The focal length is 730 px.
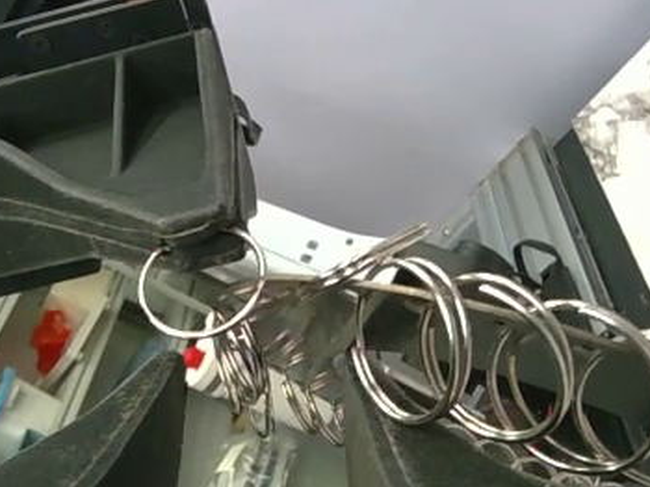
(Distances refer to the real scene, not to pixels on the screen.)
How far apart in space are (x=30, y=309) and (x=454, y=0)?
235.0 cm

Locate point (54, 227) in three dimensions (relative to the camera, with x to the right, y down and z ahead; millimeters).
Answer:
(-64, -4, 169)

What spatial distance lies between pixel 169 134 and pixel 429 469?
0.108 m

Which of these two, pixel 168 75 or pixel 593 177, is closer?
pixel 168 75

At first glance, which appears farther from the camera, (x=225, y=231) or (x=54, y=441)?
(x=225, y=231)

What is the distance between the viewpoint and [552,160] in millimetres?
693

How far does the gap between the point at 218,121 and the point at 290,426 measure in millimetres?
745

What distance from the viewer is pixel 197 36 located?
184 millimetres

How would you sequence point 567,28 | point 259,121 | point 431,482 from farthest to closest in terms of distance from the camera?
1. point 259,121
2. point 567,28
3. point 431,482

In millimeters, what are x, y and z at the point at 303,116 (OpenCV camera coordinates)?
(-22, -125, 727)

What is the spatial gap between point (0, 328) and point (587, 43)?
2.194 meters

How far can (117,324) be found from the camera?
9.289 ft

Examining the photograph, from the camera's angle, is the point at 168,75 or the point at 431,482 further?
the point at 168,75

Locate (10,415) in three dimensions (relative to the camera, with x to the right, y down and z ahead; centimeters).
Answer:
(-95.4, 52.0, 214.3)

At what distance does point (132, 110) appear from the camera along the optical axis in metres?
0.175

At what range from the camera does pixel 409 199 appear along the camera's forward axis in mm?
785

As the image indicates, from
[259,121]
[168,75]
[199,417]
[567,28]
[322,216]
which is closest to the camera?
[168,75]

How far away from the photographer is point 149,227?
0.438ft

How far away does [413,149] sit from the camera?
748 millimetres

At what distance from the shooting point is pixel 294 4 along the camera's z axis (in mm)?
658

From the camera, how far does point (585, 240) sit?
587 millimetres

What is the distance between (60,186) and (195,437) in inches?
103.40

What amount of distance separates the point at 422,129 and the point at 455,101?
4.3 centimetres
